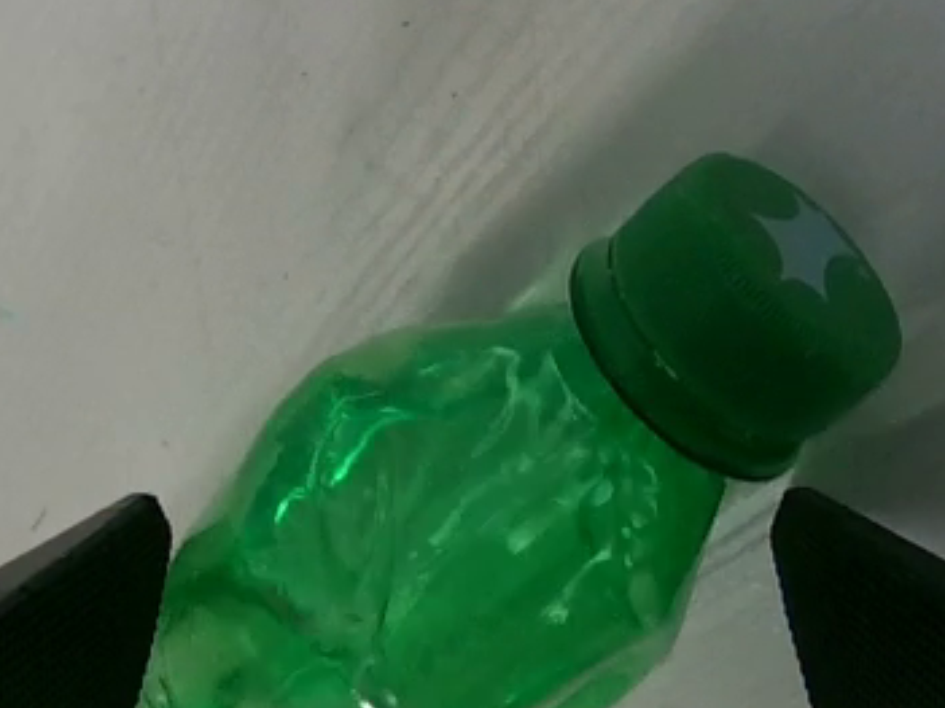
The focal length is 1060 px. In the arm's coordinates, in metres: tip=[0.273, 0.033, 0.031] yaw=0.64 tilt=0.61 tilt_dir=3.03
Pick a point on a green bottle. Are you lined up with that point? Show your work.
Green bottle: at (434, 598)
Going straight down, the gripper lands at: (472, 499)
Offset right in the image ~ 0.007 m, ignoring height (the point only appears left of the landing spot because of the viewpoint)
Offset up in the image ~ 0.003 m
Image right, in the arm's axes = (cos(yaw), sin(yaw)) = (cos(0.64), sin(0.64)) = (0.802, 0.597)
Image up, in the arm's axes = (-sin(yaw), cos(yaw)) = (-0.597, 0.802)
Move = offset right * image right + offset up * image up = 0.007 * (0.802, 0.597) + 0.003 * (-0.597, 0.802) = (0.004, 0.007) m
Goal = tip + move = (0.273, 0.033) + (0.004, 0.007) = (0.277, 0.040) m
Length of the move = sqrt(0.004**2 + 0.007**2) = 0.008 m
Lined up (within 0.02 m)? 0.008 < 0.02, so yes
